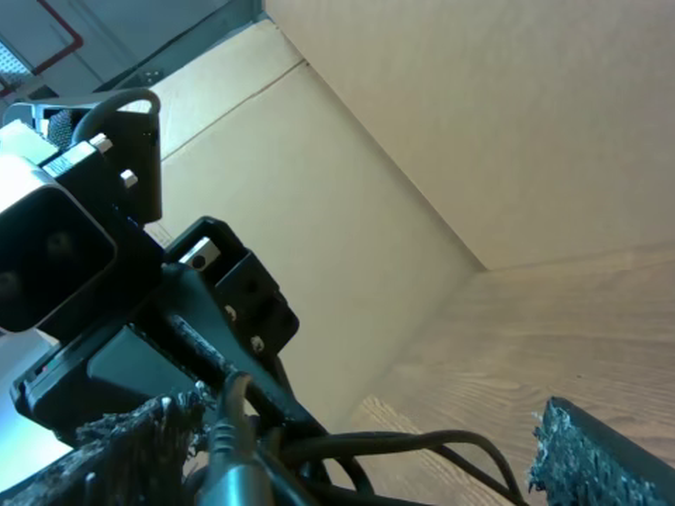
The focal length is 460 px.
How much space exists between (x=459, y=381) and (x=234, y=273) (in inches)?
23.23

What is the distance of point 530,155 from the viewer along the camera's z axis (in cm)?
65.0

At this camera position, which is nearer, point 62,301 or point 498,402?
point 62,301

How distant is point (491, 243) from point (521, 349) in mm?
328

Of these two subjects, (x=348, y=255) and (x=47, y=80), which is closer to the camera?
(x=348, y=255)

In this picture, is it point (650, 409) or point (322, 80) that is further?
point (322, 80)

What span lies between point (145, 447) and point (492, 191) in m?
0.789

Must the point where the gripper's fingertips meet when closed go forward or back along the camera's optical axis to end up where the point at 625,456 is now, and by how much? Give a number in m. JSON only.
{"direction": "back", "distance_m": 0.030}

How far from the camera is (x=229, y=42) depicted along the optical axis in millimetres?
1056

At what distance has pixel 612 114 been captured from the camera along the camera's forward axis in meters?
0.496

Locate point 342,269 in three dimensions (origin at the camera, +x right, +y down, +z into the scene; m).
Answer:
(0.013, 0.036, 1.023)

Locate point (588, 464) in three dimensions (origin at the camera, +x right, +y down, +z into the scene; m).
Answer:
(0.041, 0.035, 0.071)

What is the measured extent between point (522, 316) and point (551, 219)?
16.4 cm

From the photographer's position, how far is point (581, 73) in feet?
1.612

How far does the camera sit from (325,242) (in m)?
1.023

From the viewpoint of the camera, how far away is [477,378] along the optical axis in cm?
67.5

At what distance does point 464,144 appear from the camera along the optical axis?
0.757 metres

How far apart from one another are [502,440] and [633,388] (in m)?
0.161

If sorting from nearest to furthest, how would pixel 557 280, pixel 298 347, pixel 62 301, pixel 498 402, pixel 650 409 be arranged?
pixel 62 301 → pixel 650 409 → pixel 498 402 → pixel 557 280 → pixel 298 347

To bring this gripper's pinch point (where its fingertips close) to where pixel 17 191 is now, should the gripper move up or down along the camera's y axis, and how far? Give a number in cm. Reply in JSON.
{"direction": "up", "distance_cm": 5.2}

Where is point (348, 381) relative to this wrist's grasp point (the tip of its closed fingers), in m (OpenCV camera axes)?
(0.018, 0.247, 0.905)

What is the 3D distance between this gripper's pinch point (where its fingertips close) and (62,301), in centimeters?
12.0

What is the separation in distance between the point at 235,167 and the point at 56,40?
2.643 m

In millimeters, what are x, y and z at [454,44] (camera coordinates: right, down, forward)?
(162, -287, 613)

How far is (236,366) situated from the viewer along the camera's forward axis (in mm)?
151

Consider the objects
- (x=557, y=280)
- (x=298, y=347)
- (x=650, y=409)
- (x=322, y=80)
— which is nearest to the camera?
(x=650, y=409)

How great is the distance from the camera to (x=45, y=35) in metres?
2.869
